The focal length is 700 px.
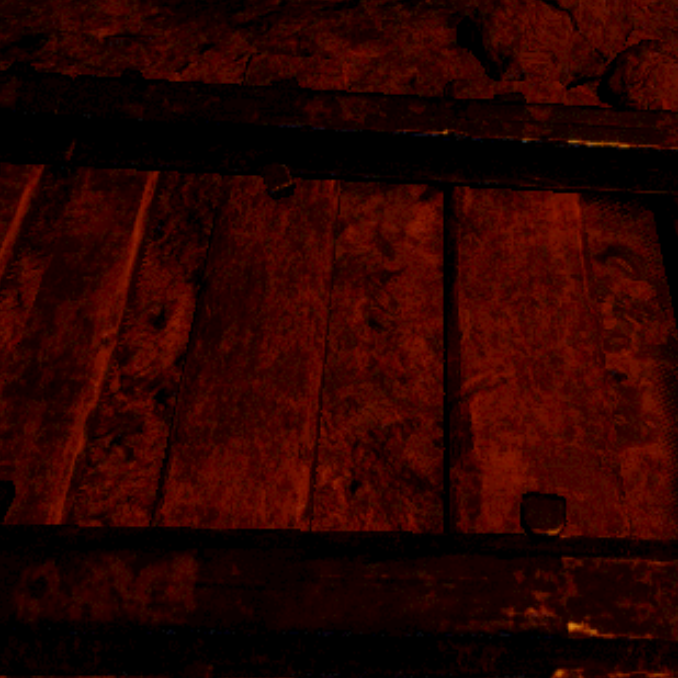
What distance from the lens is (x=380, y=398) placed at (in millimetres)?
1086

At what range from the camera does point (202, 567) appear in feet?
2.80

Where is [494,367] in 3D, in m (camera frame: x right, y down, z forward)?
(0.23, 0.04, 1.03)

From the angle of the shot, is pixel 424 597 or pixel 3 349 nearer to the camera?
pixel 424 597

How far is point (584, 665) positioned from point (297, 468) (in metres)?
0.42

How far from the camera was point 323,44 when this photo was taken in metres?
1.39

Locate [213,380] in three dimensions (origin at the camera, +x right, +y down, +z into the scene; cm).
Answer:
(-17, 5, 104)

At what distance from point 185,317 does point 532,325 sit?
21.2 inches

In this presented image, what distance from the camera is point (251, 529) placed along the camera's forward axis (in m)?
0.94

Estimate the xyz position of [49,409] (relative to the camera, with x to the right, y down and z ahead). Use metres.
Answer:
(-0.38, 0.08, 1.04)

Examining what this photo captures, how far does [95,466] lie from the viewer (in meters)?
1.05

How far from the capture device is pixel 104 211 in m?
1.17

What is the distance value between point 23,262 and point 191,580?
24.4 inches

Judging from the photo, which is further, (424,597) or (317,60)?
(317,60)

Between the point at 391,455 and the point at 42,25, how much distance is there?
1.08m

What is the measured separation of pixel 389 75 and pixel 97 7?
615mm

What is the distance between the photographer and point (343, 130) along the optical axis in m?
1.12

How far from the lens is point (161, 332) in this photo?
1.12 meters

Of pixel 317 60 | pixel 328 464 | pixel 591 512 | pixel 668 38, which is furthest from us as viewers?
pixel 668 38

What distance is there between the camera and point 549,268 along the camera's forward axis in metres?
1.10

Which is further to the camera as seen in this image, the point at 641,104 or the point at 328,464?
the point at 641,104

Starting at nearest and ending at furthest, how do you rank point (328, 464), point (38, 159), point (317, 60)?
point (328, 464), point (38, 159), point (317, 60)

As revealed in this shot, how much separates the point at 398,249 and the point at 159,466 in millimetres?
495
